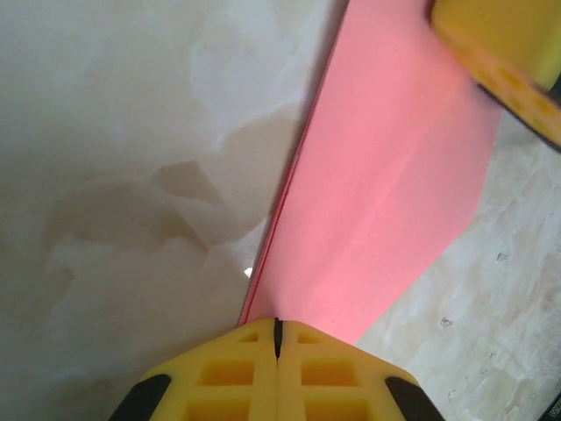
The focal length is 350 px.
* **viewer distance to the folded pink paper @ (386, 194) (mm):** 110
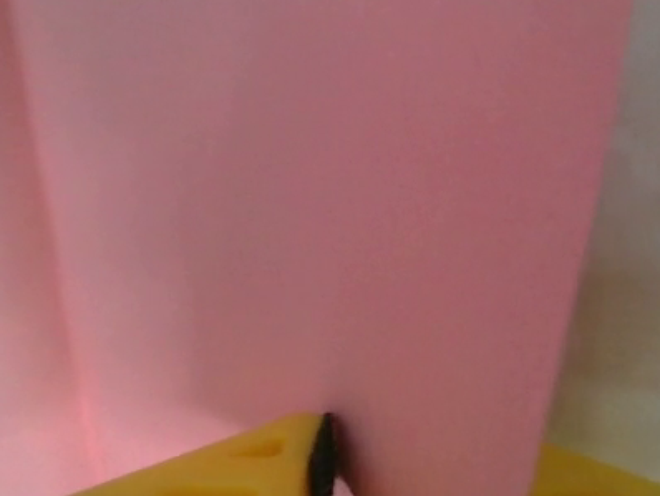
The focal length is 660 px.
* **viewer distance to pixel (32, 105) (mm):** 109
